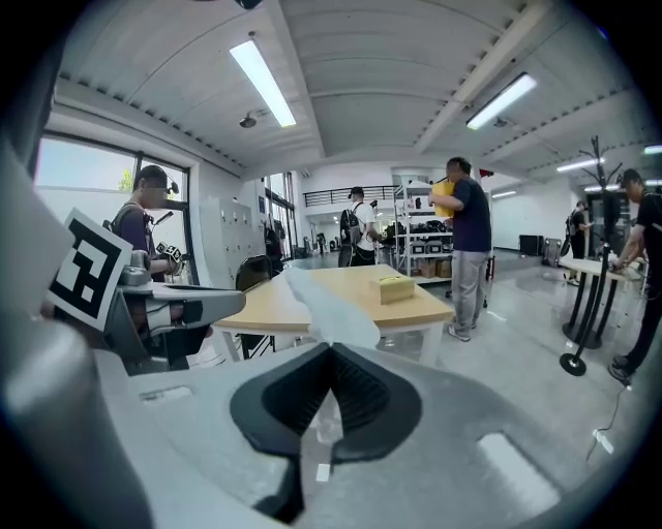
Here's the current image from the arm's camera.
How far off is pixel (432,250) from whoever took this picture? Round it.
Answer: Approximately 264 cm
I'd like to know the distance between pixel (474,324) and pixel (372,192). Round it.
Answer: Approximately 529 cm
Distance from camera to pixel (474,324): does it exceed 60 cm?
Answer: Yes
Guess how far pixel (372,192) is from the lens. Round it.
Answer: Approximately 538 cm
Can you estimate how far pixel (427,188) is from pixel (432,160)? Round it.
Answer: Approximately 107 cm
how far away is pixel (443,257) from the camera in this shot
Round it.
Answer: Approximately 263 cm
